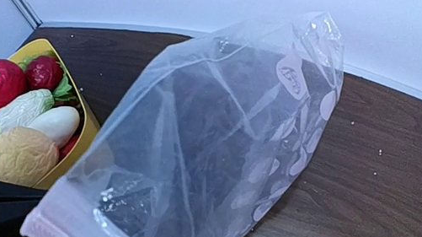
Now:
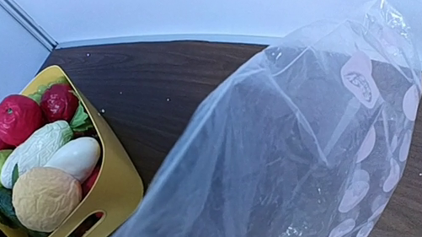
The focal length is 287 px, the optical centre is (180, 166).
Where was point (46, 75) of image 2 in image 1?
[33, 47]
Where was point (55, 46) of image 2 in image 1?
[39, 25]
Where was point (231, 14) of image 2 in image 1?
[215, 14]
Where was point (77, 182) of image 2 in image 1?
[55, 146]
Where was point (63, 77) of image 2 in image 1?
[50, 50]
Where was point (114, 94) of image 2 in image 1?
[93, 75]
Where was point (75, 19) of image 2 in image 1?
[65, 0]
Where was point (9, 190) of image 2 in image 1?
out of view
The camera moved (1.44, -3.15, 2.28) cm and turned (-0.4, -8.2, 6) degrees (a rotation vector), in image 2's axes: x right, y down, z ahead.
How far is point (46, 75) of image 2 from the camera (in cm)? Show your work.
In image 1: (33, 47)
Lens distortion: too large to triangulate
Depth: about 45.8 cm
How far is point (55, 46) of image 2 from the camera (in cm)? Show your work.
In image 1: (39, 25)
Lens distortion: too large to triangulate
Depth: about 77.0 cm
